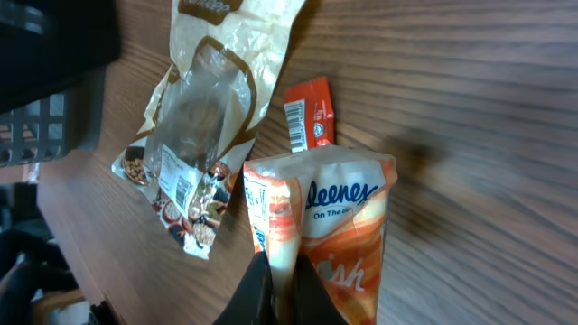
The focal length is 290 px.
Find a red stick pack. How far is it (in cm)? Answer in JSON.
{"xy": [310, 114], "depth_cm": 17.1}
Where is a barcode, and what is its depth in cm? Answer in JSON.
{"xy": [183, 185], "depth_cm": 21.2}
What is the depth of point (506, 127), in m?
0.121
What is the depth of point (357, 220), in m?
0.095
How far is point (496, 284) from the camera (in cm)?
12.6
